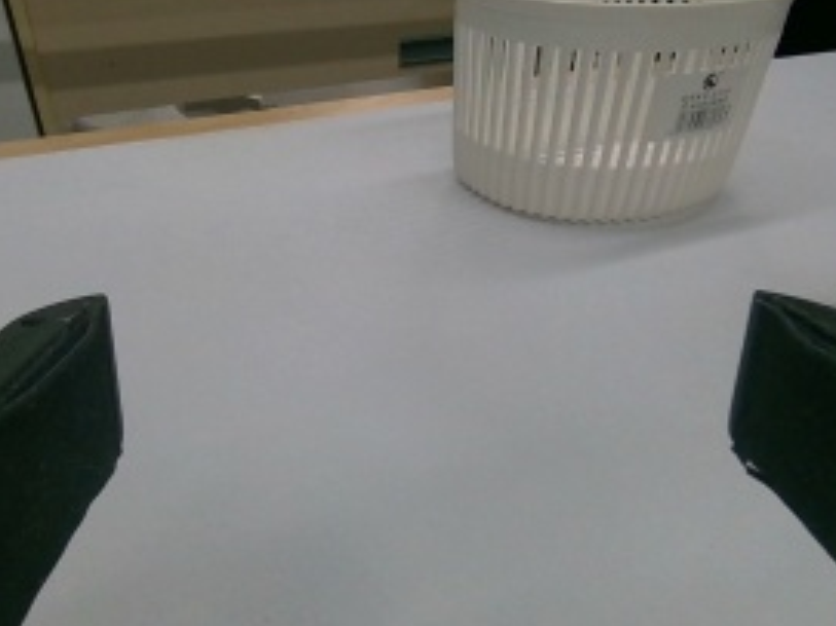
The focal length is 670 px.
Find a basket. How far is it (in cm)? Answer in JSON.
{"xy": [618, 53], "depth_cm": 27.2}
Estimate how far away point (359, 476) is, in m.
0.193
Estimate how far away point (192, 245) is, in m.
0.311
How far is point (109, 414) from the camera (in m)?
0.088
